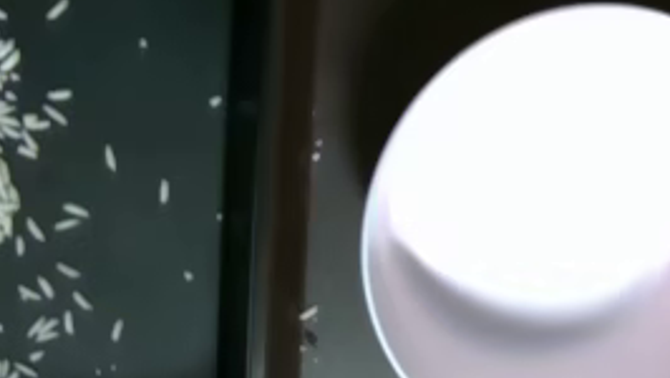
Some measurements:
How far away does point (x=31, y=298) sit from the point where this was shot? [centimetres] Answer in a sentence. Answer: Point (x=31, y=298) is at a depth of 24.1 centimeters.
How far away does point (x=363, y=49) sit from the point where this was shot? [centimetres] Answer in a sentence. Answer: Point (x=363, y=49) is at a depth of 23.4 centimeters.
How far away does point (x=222, y=132) sit from the point where this was shot? [centimetres] Answer in a sentence. Answer: Point (x=222, y=132) is at a depth of 23.6 centimeters.
